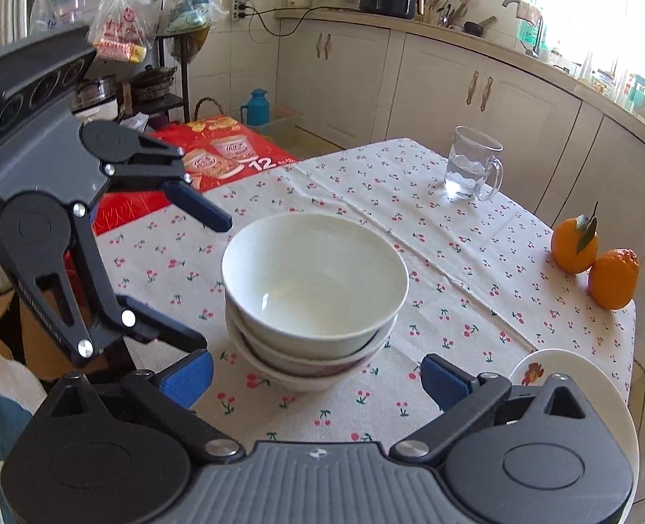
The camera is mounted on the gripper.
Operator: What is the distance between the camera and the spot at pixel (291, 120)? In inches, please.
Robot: 67.8 in.
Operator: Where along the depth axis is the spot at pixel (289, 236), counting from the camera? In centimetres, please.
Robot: 22.6 cm.
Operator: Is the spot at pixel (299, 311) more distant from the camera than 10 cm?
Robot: Yes.
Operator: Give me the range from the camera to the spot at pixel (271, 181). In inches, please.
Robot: 16.7 in.
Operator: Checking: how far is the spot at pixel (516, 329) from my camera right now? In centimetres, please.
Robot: 28.8 cm.
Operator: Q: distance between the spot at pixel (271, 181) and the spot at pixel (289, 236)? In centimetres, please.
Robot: 22.3 cm.
